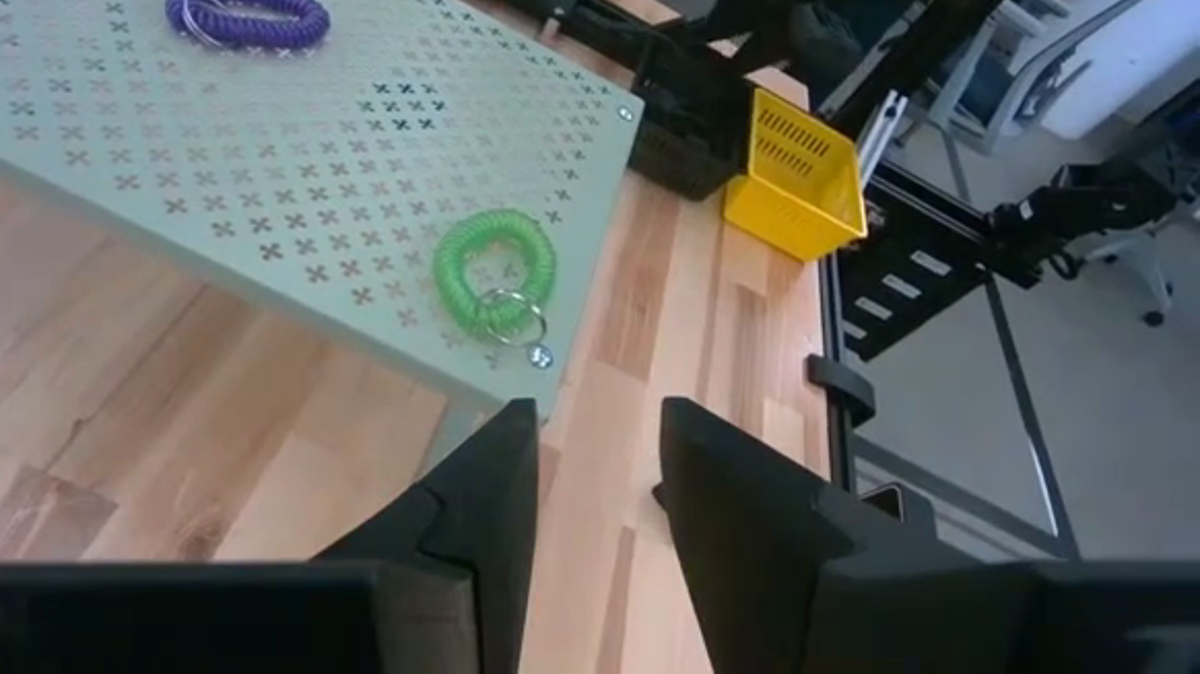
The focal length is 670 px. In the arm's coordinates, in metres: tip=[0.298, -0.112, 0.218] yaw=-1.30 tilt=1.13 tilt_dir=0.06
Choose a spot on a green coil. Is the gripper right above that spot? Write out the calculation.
Green coil: pixel (506, 227)
Where the gripper would land: below the picture
Error right in the picture ≈ 0.007 m
Error up in the picture ≈ 0.132 m
Picture right, in the arm's axes = (cos(yaw), sin(yaw)) = (cos(-1.30), sin(-1.30)) = (0.267, -0.964)
Picture up, in the arm's axes = (-sin(yaw), cos(yaw)) = (0.964, 0.267)
Move = error right × picture right + error up × picture up = 0.007 × (0.267, -0.964) + 0.132 × (0.964, 0.267) = (0.129, 0.028) m
Goal = tip + move = (0.298, -0.112) + (0.129, 0.028) = (0.427, -0.084) m
Distance to move = √(0.129² + 0.028²) = 0.132 m
Lined up (within 0.02 m)? 0.132 ≥ 0.02, so no
